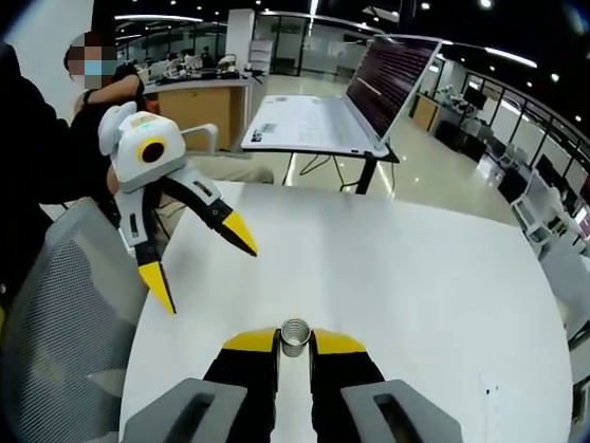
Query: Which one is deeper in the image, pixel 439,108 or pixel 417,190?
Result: pixel 439,108
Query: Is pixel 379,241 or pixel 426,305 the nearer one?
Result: pixel 426,305
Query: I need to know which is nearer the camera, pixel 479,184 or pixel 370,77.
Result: pixel 370,77
